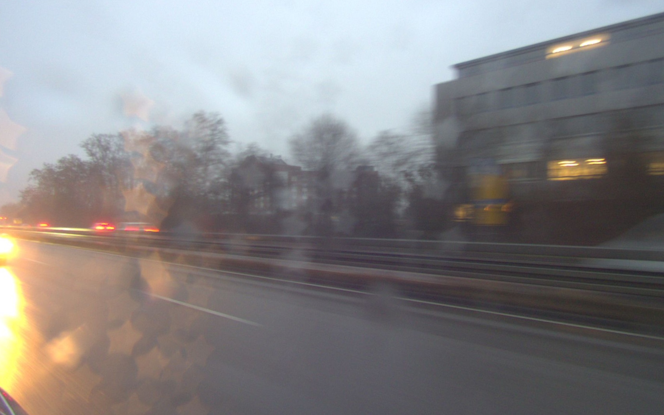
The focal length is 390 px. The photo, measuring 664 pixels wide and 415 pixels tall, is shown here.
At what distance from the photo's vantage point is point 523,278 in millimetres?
7575

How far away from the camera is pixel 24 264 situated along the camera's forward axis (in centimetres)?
1376

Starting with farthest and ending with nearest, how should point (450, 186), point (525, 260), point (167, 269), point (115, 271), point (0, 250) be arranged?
point (450, 186) > point (0, 250) > point (167, 269) > point (115, 271) > point (525, 260)

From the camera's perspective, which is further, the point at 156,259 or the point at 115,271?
the point at 156,259

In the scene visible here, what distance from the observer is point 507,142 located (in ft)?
97.2

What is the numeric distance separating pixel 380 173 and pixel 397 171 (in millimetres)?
3467

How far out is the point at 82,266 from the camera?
13.3 meters

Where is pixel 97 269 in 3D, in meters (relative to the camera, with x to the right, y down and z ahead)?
(-7.73, 1.99, 12.56)

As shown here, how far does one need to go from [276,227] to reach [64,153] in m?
36.1

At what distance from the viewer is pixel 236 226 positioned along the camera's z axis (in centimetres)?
4276

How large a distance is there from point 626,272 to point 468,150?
76.2 ft

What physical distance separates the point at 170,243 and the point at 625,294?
620 inches

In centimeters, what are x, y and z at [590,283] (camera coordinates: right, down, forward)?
(446, 128, 691)

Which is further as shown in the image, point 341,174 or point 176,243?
point 341,174

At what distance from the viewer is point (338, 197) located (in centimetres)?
3461

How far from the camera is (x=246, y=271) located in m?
12.4

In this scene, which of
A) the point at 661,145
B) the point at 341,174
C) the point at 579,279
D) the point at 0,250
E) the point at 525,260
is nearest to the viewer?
the point at 579,279

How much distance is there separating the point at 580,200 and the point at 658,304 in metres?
19.1

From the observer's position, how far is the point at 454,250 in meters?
8.90

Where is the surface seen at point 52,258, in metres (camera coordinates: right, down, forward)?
(-12.00, 2.14, 16.31)

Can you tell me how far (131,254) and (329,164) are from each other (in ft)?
77.1

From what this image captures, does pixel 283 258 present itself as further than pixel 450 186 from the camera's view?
No

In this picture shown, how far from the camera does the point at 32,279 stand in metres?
9.87
